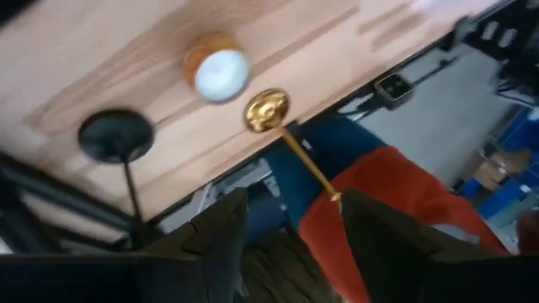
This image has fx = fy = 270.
tool tip to the white tealight @ (221, 71): 17.7 cm
